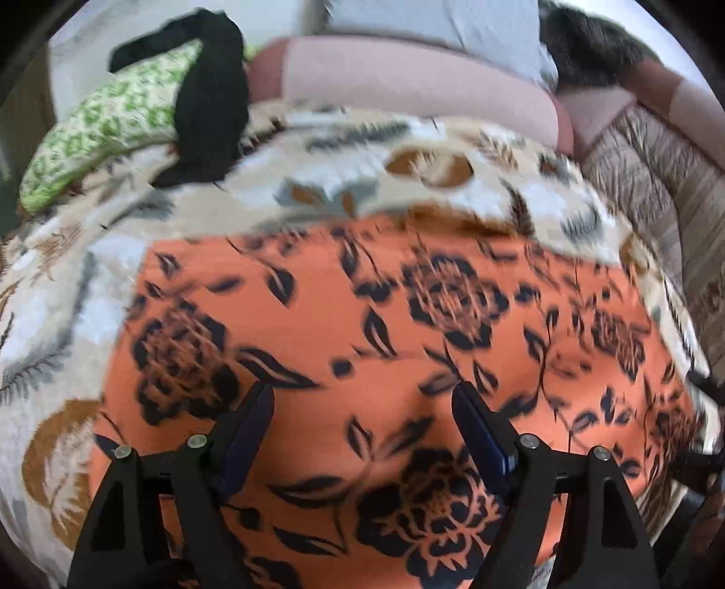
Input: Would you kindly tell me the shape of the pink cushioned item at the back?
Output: Long and rounded, like a bolster
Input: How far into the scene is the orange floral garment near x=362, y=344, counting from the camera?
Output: Looks like 14.9 centimeters.
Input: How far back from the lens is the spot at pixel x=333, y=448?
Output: That's 11.1 centimeters.
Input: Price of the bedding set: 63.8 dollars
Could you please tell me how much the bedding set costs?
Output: The bedding set costs 63.8 dollars.
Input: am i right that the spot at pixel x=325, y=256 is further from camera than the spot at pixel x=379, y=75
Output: No.
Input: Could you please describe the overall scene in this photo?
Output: An orange fabric item with a dark floral print is spread over a cream cover patterned with leaves and ferns. Behind it are a pink cushioned shape, a green and white patterned cushion with a black cloth on it, and a pale blue-grey cloth. Two black gripper fingers reach in from the bottom of the view.
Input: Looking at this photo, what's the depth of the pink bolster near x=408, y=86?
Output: Roughly 39.7 centimeters from the viewpoint.
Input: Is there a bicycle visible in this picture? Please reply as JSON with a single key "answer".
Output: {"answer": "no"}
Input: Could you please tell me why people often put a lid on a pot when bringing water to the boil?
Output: A lid traps heat and steam, so the water boils faster and less energy is used.
